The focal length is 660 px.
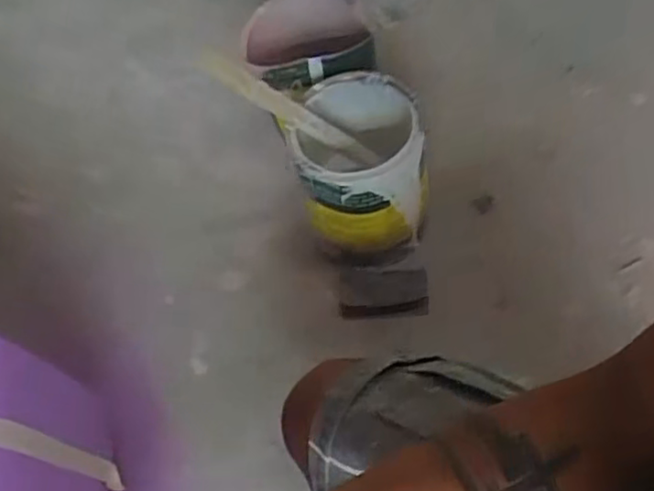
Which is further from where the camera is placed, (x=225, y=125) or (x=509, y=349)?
(x=225, y=125)

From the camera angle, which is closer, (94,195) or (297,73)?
(297,73)

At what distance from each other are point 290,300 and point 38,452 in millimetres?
397

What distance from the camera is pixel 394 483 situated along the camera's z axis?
0.434 metres

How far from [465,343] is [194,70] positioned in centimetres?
64.3

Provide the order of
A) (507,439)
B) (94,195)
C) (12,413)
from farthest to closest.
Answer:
(94,195), (12,413), (507,439)

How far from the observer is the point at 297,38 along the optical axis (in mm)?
937

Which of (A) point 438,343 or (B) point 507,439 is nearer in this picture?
(B) point 507,439

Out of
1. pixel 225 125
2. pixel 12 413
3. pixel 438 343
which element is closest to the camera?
pixel 12 413

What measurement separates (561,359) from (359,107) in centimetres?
41.2

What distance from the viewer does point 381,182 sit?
2.448 ft

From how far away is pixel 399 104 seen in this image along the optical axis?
85.6cm

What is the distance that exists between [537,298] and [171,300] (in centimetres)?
48.8

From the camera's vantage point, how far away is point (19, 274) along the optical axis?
3.448 ft

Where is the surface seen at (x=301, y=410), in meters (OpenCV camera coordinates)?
(-0.025, 0.162, 0.651)

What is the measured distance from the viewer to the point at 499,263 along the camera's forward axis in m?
0.896

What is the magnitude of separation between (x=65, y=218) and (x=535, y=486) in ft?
2.800

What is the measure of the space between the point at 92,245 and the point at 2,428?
21.35 inches

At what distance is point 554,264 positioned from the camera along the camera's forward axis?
881 millimetres

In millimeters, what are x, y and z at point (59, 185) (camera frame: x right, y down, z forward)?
(-420, -94, 1039)

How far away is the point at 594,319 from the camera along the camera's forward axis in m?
0.845

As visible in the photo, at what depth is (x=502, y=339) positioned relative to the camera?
2.801 ft

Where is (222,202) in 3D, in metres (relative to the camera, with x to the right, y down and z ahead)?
(-0.166, -0.068, 1.051)
